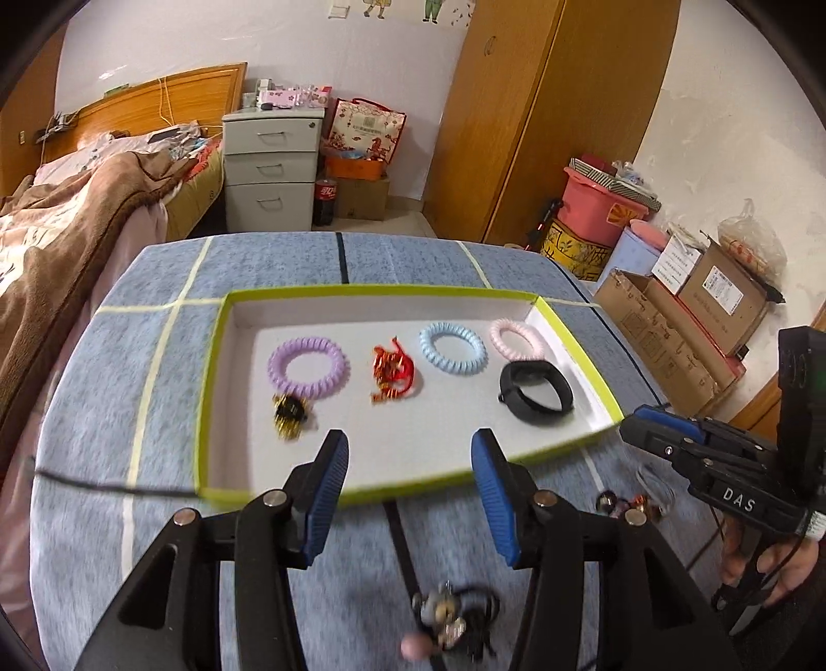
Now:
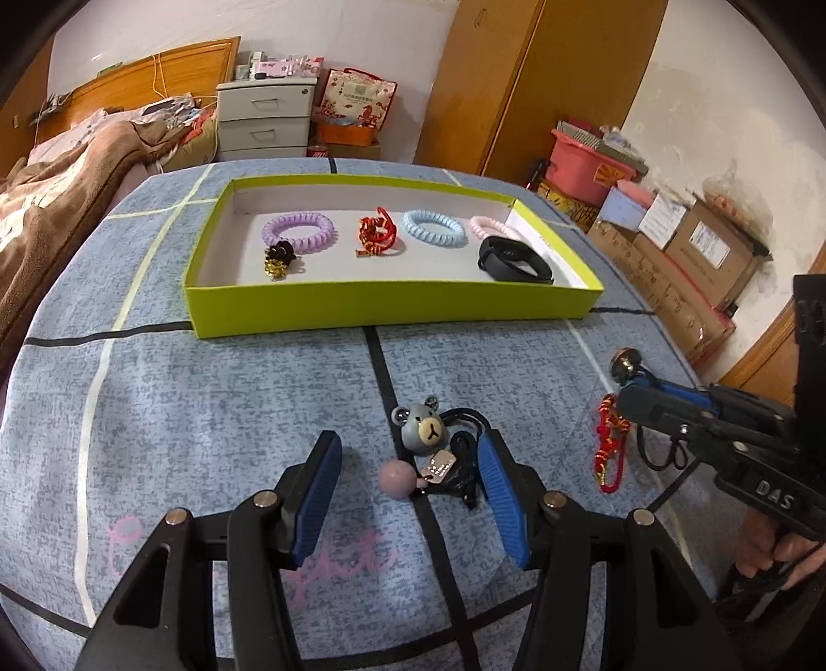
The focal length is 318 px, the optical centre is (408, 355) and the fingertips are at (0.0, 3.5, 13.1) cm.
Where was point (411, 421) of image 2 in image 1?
[429, 605]
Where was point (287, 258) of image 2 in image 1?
[299, 416]
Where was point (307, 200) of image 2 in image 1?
[315, 313]
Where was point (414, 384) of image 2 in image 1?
[433, 561]
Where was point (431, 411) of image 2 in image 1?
[447, 595]
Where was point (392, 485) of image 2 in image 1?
[413, 654]
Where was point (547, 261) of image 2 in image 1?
[568, 380]
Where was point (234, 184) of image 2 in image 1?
[233, 297]
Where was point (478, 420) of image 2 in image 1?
[490, 593]
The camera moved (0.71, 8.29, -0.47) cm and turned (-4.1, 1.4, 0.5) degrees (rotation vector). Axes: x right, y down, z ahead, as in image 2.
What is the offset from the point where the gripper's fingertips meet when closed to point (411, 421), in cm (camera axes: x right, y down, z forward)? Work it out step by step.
Match in image 1: (429, 605)
Lens distortion: too large to triangulate
Depth by eye ≈ 12.9 cm
Right of the camera = (x − centre x) × depth / focal length = (411 − 408) × 12.9 / 318 = 0.1 cm
Down from the camera = (y − centre y) × depth / focal length = (421 − 355) × 12.9 / 318 = 2.7 cm
From the fingertips = (right, down, depth) − fingertips = (0.1, 2.7, 12.9) − (0.0, 3.5, 13.1) = (0.1, -0.8, -0.2) cm
Between the fingers? yes
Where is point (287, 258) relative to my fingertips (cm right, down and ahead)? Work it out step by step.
Match in image 1: (299, 416)
Lens distortion: too large to triangulate
Depth by eye ≈ 18.0 cm
Right of the camera ≈ -7.4 cm
Down from the camera ≈ -6.0 cm
From the fingertips = (right, down, depth) − fingertips = (-7.4, -6.0, 18.0) − (0.0, 3.5, 13.1) = (-7.4, -9.5, 4.9) cm
Between the fingers? no
